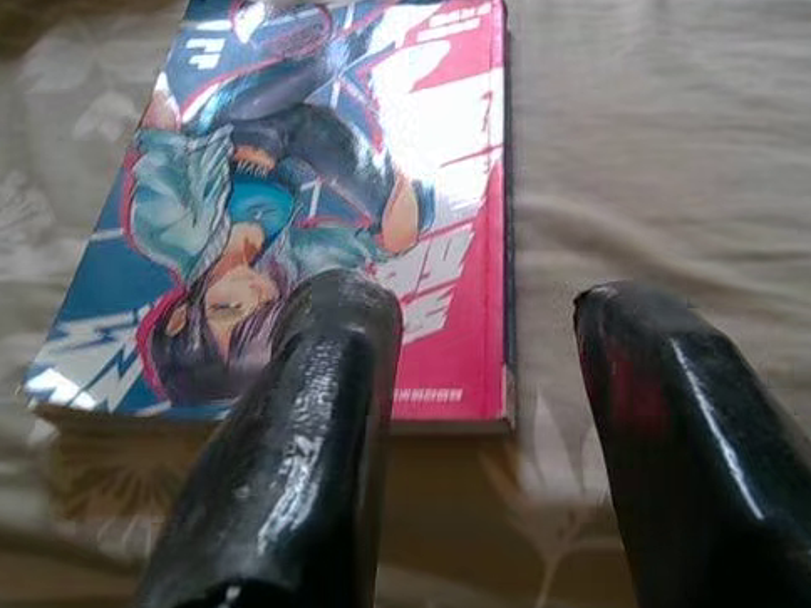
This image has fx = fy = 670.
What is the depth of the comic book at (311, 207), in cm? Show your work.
Physical size ≈ 15.3 cm
Edges: (105, 203), (507, 212)
Apparent size = √((507 − 105)² + (212 − 203)²) = 402 px
Depth = focal length × physical size ÷ apparent size = 670 × 15.3 ÷ 402 = 25.5 cm
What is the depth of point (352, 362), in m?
0.069
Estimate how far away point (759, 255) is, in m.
0.243
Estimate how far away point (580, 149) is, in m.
0.277
